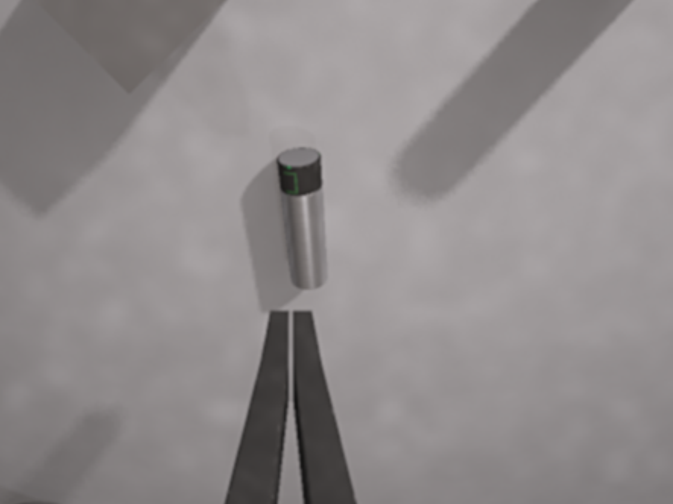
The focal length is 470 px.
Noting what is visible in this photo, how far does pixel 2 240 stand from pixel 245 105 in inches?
5.65

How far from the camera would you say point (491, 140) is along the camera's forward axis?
205mm

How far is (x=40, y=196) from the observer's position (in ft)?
0.683

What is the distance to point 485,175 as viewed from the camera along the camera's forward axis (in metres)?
0.214

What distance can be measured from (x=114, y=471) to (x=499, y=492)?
30.7 centimetres

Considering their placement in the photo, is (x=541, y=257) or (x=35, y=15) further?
(x=541, y=257)

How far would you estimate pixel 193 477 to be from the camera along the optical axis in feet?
1.197

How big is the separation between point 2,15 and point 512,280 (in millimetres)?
249

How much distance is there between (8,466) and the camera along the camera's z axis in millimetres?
349

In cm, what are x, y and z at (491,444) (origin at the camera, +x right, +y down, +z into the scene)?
(10.8, 13.7, 34.5)

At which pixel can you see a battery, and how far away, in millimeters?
[304,216], 201 millimeters

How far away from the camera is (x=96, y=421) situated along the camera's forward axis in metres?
0.316

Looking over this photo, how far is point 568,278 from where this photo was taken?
0.830 ft

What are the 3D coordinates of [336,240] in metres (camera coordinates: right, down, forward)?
(-0.001, -0.005, 0.232)

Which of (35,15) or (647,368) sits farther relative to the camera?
(647,368)

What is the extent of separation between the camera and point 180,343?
0.271m

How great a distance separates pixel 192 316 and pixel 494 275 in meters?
0.162
